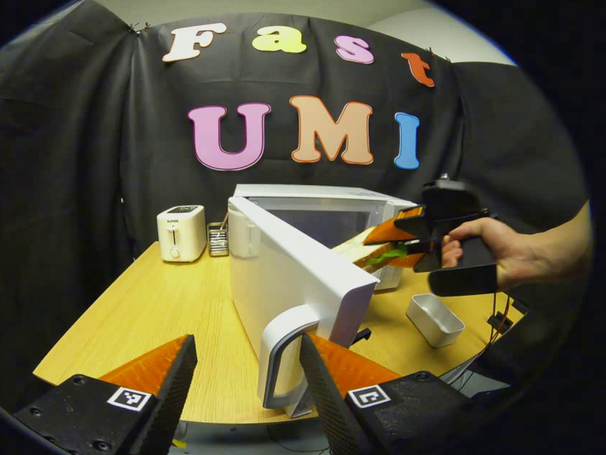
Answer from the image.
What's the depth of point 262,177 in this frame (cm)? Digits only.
84.0
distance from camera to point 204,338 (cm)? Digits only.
31.2
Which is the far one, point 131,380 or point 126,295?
point 126,295
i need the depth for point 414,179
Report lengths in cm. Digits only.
97.7
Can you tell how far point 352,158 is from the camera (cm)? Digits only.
88.4
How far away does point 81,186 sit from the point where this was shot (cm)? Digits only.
44.1
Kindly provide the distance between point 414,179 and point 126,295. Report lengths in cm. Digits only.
117.1
